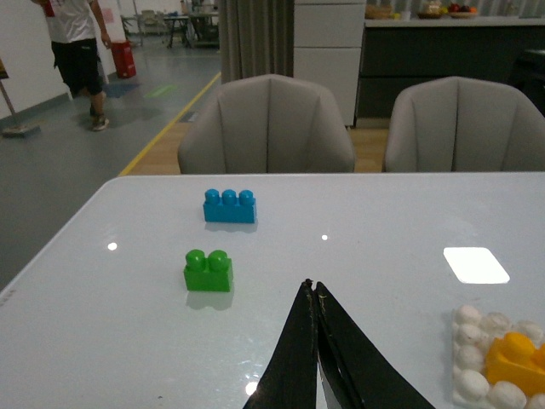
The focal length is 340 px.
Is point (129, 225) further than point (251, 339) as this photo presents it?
Yes

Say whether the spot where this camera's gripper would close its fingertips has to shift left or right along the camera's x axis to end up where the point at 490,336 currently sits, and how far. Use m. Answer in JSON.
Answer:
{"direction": "right", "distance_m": 0.241}

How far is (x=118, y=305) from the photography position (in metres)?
0.476

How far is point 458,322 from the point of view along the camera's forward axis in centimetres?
42.2

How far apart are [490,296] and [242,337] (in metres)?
0.351

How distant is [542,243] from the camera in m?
0.578

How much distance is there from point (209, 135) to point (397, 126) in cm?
51.3

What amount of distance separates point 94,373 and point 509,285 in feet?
1.861

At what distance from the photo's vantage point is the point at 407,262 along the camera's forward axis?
1.781 ft

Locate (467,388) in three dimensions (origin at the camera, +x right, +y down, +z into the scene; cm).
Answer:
(20.0, 18.4, 34.5)

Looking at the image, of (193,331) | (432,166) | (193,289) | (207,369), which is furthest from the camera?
(432,166)

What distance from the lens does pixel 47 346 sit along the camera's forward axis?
0.424 meters

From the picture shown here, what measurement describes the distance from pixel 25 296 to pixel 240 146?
64.5 cm

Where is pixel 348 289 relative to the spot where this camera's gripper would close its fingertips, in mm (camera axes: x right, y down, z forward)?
(103, 95, 393)

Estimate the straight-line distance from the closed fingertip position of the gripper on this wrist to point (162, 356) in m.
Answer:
0.368

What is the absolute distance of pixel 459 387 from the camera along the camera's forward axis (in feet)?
1.160

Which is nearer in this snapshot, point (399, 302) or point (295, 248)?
point (399, 302)

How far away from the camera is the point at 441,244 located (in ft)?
1.904

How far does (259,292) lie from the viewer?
0.490 meters

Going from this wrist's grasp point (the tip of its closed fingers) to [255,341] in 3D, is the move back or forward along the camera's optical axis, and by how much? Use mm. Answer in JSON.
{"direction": "forward", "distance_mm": 317}

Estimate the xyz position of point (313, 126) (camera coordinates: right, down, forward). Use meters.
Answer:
(0.116, -0.230, 0.945)

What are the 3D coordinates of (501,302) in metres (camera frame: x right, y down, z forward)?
(0.317, 0.128, 0.464)

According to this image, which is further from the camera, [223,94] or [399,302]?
[223,94]

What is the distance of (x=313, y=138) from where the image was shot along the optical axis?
94.8 cm

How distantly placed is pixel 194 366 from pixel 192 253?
0.488ft

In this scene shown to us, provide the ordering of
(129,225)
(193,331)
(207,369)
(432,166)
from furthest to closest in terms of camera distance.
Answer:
1. (432,166)
2. (129,225)
3. (193,331)
4. (207,369)

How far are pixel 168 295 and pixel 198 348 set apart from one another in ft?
0.356
